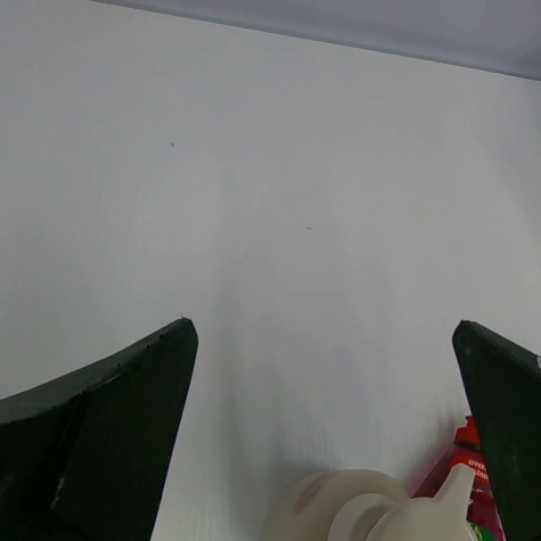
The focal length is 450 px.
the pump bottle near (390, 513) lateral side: Right.
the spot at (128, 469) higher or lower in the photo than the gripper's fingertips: Lower.
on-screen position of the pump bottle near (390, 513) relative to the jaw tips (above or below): Below.
